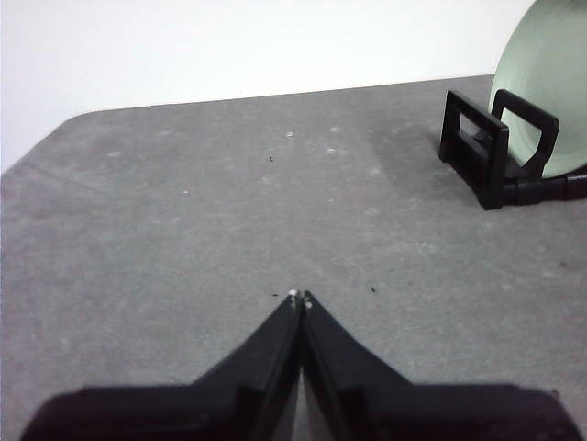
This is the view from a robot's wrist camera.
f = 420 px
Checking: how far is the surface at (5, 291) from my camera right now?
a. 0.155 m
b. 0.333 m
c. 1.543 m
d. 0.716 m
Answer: b. 0.333 m
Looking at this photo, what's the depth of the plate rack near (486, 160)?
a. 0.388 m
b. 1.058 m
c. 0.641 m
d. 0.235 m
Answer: a. 0.388 m
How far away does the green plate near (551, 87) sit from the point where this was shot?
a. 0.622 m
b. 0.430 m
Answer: b. 0.430 m
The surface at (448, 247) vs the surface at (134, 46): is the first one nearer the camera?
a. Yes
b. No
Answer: a. Yes
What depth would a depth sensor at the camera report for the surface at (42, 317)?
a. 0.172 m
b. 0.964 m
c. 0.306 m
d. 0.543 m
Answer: c. 0.306 m
